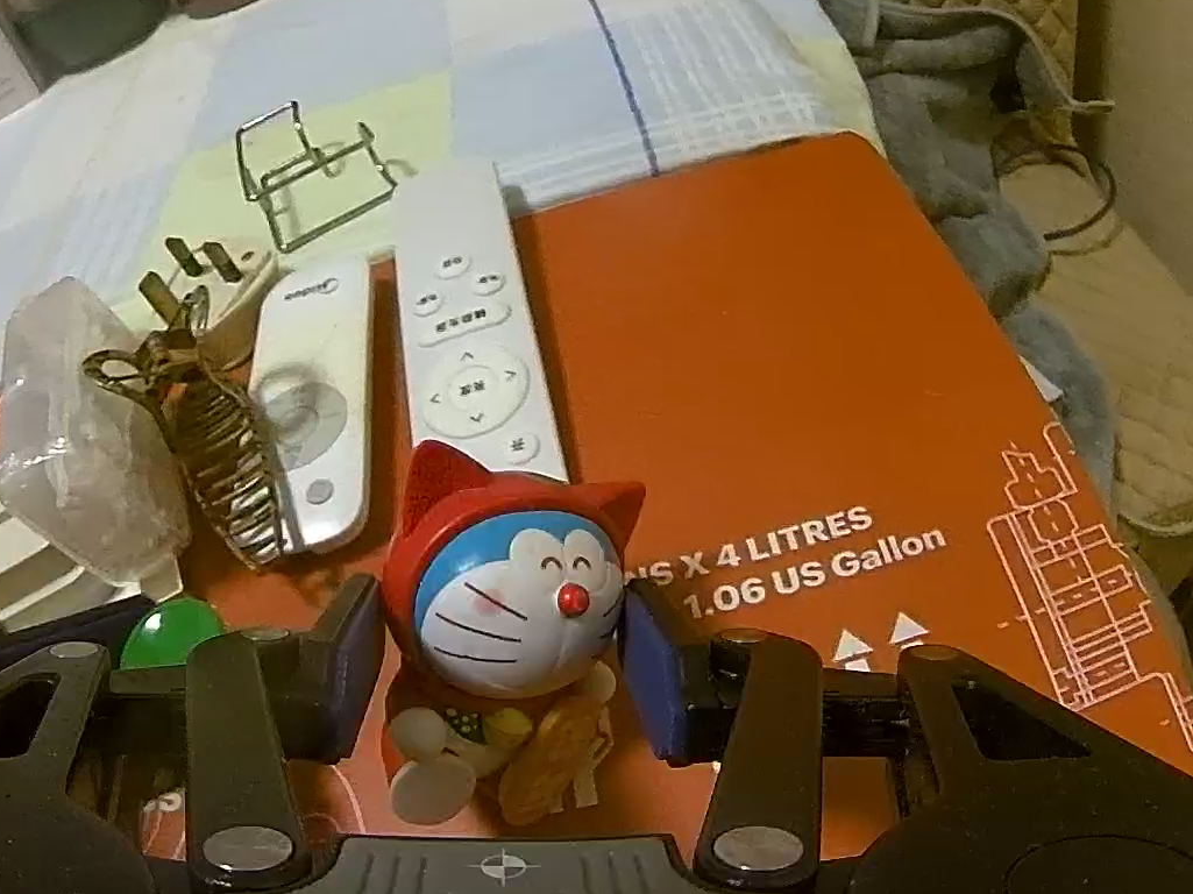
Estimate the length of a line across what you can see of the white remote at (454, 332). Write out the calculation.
True size: about 3.9 cm
Endpoints: (403, 344), (530, 315)
Size in the image = sqrt((530 - 403)^2 + (344 - 315)^2) = 130 px
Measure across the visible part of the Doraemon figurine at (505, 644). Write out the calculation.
True size: about 3.1 cm
Endpoints: (393, 627), (601, 659)
Size in the image = sqrt((601 - 393)^2 + (659 - 627)^2) = 210 px
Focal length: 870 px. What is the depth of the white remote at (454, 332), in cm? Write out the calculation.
Depth = focal length * true size / size in the image = 870 * 3.9 / 130 = 26.1 cm
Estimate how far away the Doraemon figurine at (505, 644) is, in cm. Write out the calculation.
Depth = focal length * true size / size in the image = 870 * 3.1 / 210 = 12.8 cm
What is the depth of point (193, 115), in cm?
45.2
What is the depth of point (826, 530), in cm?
19.7
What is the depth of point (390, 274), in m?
0.307
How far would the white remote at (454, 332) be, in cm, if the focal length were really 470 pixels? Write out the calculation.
Depth = focal length * true size / size in the image = 470 * 3.9 / 130 = 14.1 cm
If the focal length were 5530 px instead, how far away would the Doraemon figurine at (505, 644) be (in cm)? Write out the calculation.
Depth = focal length * true size / size in the image = 5530 * 3.1 / 210 = 81.6 cm
